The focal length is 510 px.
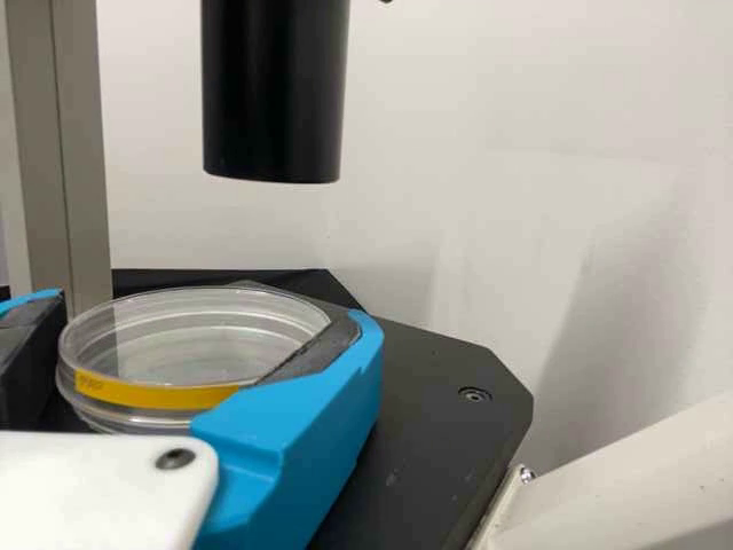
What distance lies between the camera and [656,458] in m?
0.12

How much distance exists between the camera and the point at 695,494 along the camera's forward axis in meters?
0.11

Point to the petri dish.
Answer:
[196,332]

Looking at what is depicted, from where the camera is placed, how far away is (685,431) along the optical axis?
12.3cm

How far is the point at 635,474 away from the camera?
121mm

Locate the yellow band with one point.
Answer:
(150,395)

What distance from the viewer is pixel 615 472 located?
127 millimetres

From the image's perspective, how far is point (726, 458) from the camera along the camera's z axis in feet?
0.35
